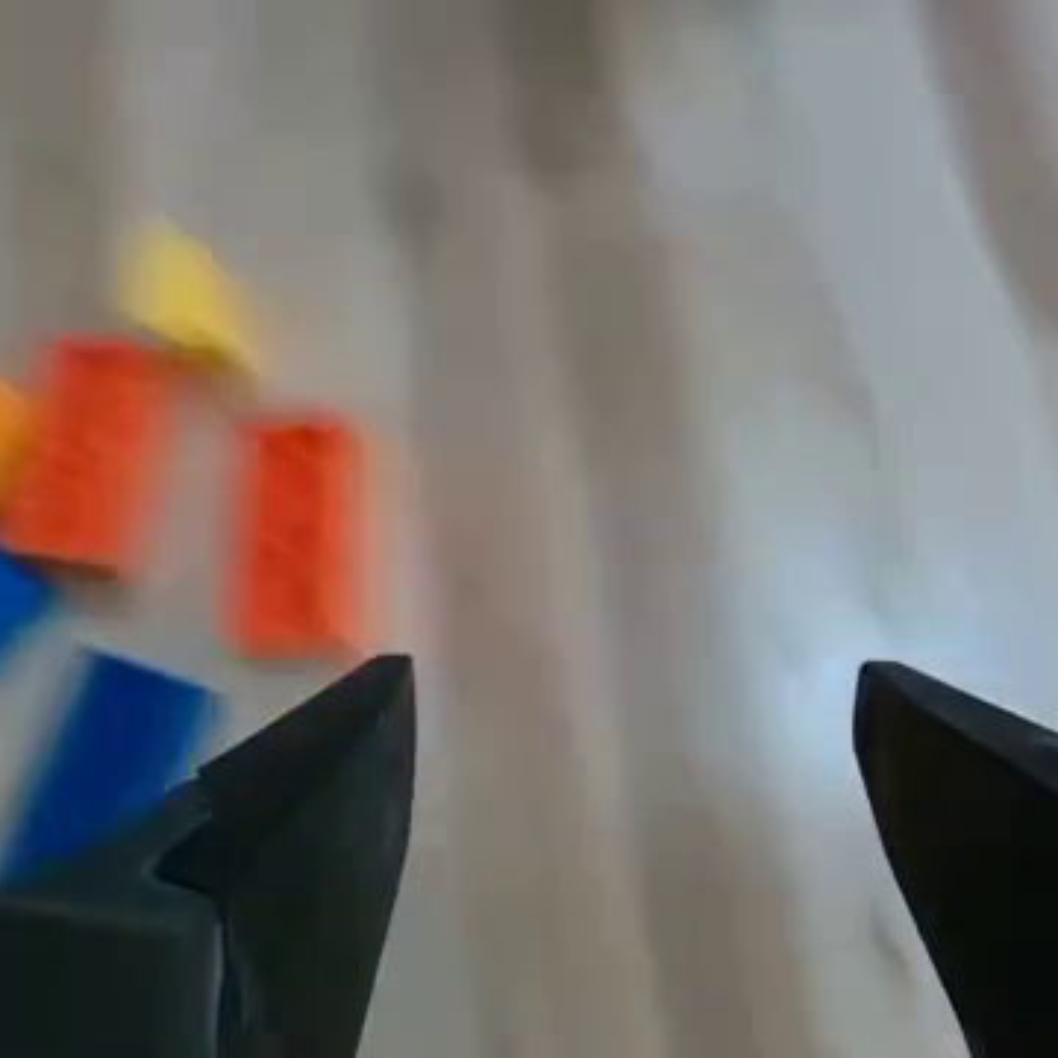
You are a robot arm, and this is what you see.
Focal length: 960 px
How long is it, the orange block @ (74, 509)?
(A) 3.0 centimeters (B) 6.6 centimeters (C) 30.4 centimeters (D) 14.1 centimeters
Answer:
(B) 6.6 centimeters
What depth does the camera see the orange block @ (74, 509) at?
(A) 26.1 centimeters (B) 76.1 centimeters (C) 44.6 centimeters
Answer:
(A) 26.1 centimeters
